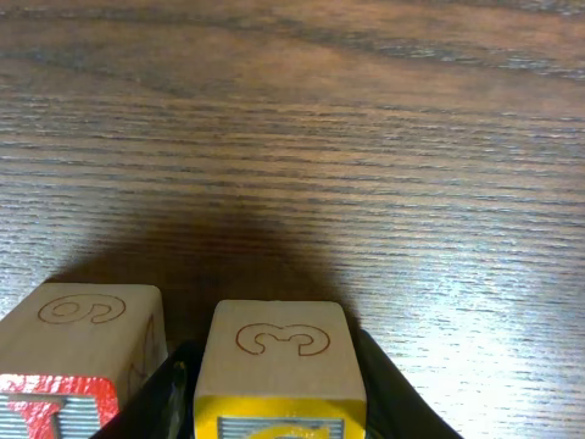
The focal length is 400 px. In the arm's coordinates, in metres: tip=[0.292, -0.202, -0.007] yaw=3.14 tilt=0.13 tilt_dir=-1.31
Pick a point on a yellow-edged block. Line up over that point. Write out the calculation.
Yellow-edged block: pixel (269, 348)
Spot straight below the gripper: (260, 348)
Error right in the picture ≈ 0.003 m
Error up in the picture ≈ 0.013 m
Picture right, in the arm's axes = (cos(yaw), sin(yaw)) = (cos(3.14), sin(3.14)) = (-1.000, 0.002)
Picture up, in the arm's axes = (-sin(yaw), cos(yaw)) = (-0.002, -1.000)
Move = error right · picture right + error up · picture up = 0.003 · (-1.000, 0.002) + 0.013 · (-0.002, -1.000) = (-0.003, -0.013) m
Goal = tip + move = (0.292, -0.202) + (-0.003, -0.013) = (0.289, -0.215) m
Length of the move = √((-0.003)² + (-0.013)²) = 0.013 m
Lined up before the move (within 0.02 m)? 0.013 < 0.02, so yes
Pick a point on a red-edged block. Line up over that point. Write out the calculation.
Red-edged block: pixel (74, 328)
Spot straight below the gripper: (260, 348)
Error right in the picture ≈ -0.035 m
Error up in the picture ≈ 0.017 m
Picture right, in the arm's axes = (cos(yaw), sin(yaw)) = (cos(3.14), sin(3.14)) = (-1.000, 0.002)
Picture up, in the arm's axes = (-sin(yaw), cos(yaw)) = (-0.002, -1.000)
Move = error right · picture right + error up · picture up = -0.035 · (-1.000, 0.002) + 0.017 · (-0.002, -1.000) = (0.035, -0.017) m
Goal = tip + move = (0.292, -0.202) + (0.035, -0.017) = (0.327, -0.219) m
Length of the move = √(0.035² + (-0.017)²) = 0.039 m
Lined up before the move (within 0.02 m)? 0.039 ≥ 0.02, so no
